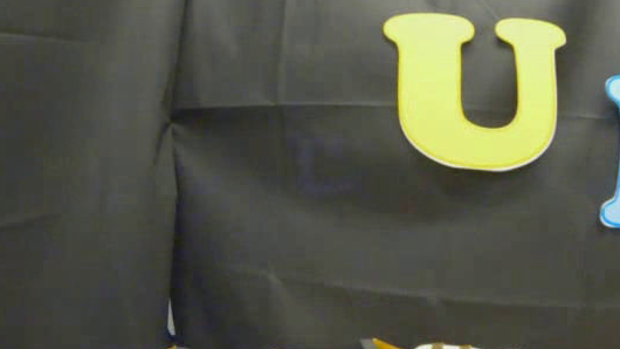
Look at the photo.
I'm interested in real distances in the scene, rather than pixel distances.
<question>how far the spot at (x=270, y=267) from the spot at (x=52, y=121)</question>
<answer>562 mm</answer>
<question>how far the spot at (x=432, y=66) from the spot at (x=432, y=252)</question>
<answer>396 mm</answer>
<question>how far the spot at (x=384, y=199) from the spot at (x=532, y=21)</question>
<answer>514 mm</answer>
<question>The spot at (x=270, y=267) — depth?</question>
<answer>777 mm</answer>
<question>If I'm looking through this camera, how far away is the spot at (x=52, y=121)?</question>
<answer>565 mm</answer>
